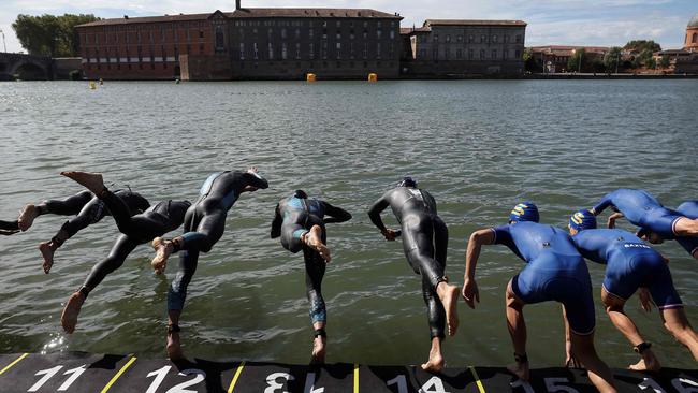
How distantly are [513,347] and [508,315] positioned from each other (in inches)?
28.5

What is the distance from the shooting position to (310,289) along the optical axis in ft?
19.7

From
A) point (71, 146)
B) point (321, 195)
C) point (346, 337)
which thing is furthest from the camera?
point (71, 146)

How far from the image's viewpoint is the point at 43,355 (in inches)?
227

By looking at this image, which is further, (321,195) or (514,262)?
(321,195)

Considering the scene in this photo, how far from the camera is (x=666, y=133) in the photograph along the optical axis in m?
25.8

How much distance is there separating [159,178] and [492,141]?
628 inches

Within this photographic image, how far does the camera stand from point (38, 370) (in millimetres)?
5395

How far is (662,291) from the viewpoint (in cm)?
532

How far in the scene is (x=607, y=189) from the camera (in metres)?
14.2

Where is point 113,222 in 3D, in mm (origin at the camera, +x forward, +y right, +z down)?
(11344, -5766, 644)

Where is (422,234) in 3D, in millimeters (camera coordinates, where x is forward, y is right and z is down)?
(5969, 947, 491)

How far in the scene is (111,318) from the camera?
709 centimetres

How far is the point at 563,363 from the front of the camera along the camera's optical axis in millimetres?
5984

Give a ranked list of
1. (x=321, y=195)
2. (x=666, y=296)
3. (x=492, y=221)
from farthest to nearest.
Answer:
(x=321, y=195) → (x=492, y=221) → (x=666, y=296)

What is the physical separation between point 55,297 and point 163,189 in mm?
6706

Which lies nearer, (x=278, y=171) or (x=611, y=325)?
(x=611, y=325)

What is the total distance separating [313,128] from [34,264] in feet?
68.0

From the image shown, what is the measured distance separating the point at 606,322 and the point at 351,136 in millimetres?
19182

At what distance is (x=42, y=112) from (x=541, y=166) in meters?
39.4

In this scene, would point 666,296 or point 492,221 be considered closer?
point 666,296

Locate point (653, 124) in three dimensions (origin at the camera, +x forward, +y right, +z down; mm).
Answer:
(30469, 20004, -4763)

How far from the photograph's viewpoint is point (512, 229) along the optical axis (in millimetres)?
5715
